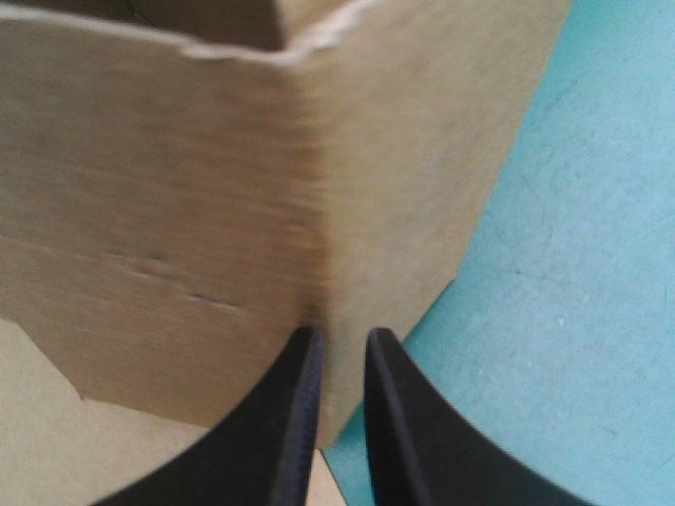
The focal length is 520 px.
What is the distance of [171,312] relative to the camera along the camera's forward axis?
14.1 centimetres

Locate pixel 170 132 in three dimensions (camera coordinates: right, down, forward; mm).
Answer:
(-26, -15, 83)

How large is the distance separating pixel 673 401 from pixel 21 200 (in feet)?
0.825

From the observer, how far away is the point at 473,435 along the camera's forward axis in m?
0.077

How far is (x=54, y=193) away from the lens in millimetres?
108

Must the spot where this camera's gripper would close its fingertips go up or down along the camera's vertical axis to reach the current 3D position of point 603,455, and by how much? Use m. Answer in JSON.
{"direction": "down", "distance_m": 0.063}

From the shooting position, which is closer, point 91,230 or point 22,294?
point 91,230

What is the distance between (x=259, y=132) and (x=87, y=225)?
0.059m

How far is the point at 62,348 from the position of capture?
0.202 metres

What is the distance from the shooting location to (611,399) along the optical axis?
0.228m

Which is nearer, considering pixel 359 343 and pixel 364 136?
pixel 364 136

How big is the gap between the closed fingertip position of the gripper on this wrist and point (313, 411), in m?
0.020

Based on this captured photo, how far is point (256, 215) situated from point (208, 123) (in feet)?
0.069

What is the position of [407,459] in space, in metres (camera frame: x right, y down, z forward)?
(0.010, 0.031, 0.070)

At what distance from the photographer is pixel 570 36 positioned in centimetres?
29.6

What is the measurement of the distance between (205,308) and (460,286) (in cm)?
15.6

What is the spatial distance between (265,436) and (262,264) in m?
0.039

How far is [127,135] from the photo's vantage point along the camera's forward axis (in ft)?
0.283

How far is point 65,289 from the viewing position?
0.492 feet

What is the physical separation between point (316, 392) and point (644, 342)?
19.0cm

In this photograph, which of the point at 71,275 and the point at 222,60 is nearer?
the point at 222,60

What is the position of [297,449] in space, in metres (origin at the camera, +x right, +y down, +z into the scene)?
(-0.006, 0.032, 0.076)

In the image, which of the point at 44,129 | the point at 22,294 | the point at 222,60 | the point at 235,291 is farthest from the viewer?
the point at 22,294

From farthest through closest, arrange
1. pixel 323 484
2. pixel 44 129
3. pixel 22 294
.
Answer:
pixel 323 484
pixel 22 294
pixel 44 129

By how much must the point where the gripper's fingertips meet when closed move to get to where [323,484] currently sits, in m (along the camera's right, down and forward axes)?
(-0.007, 0.080, 0.107)

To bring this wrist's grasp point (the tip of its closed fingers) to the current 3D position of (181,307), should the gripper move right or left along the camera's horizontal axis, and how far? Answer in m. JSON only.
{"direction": "left", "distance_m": 0.041}

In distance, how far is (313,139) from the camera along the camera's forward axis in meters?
0.077
